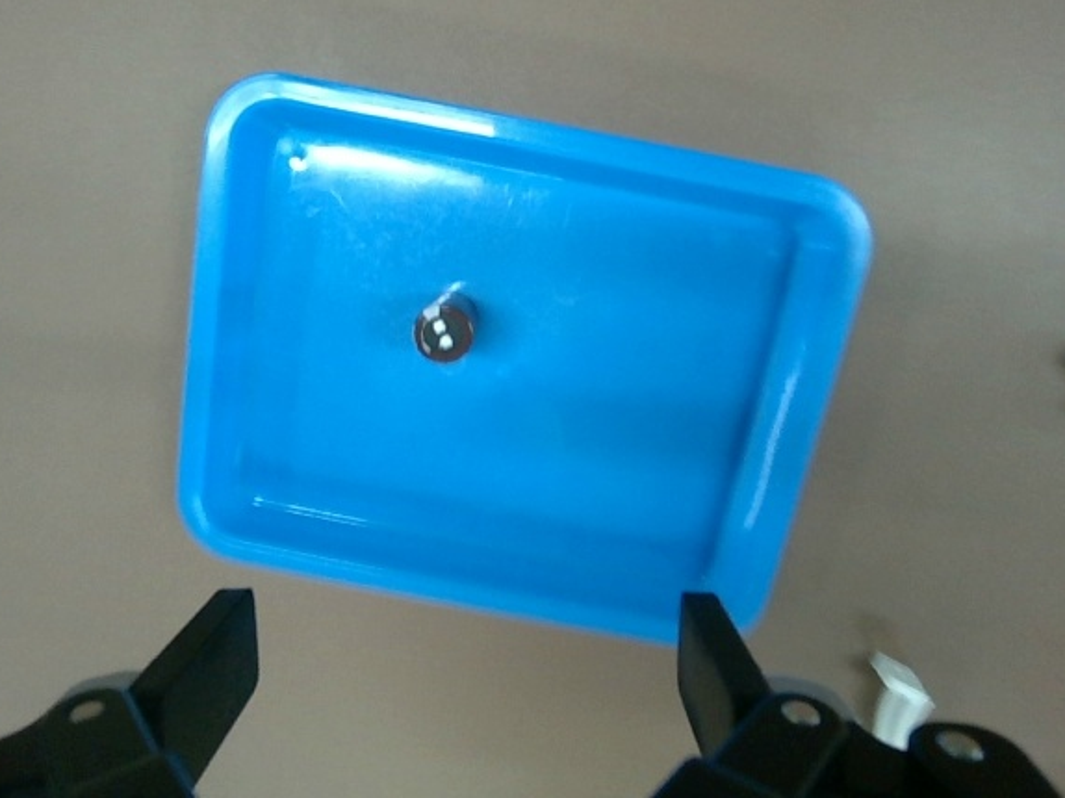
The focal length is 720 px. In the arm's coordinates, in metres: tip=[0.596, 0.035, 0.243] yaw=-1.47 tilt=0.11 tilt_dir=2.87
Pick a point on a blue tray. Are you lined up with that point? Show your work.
Blue tray: pixel (603, 463)
Spot straight below the gripper: (512, 386)
Gap right in the picture ≈ 0.053 m
Gap up in the picture ≈ -0.046 m
Picture right, in the arm's axes = (cos(yaw), sin(yaw)) = (cos(-1.47), sin(-1.47)) = (0.101, -0.995)
Picture up, in the arm's axes = (-sin(yaw), cos(yaw)) = (0.995, 0.101)
Move = gap right × picture right + gap up × picture up = 0.053 × (0.101, -0.995) + (-0.046) × (0.995, 0.101) = (-0.040, -0.057) m
New position = tip + move = (0.596, 0.035) + (-0.040, -0.057) = (0.556, -0.022) m
Distance to move = √((-0.040)² + (-0.057)²) = 0.070 m
Lined up (within 0.02 m)? 0.070 ≥ 0.02, so no
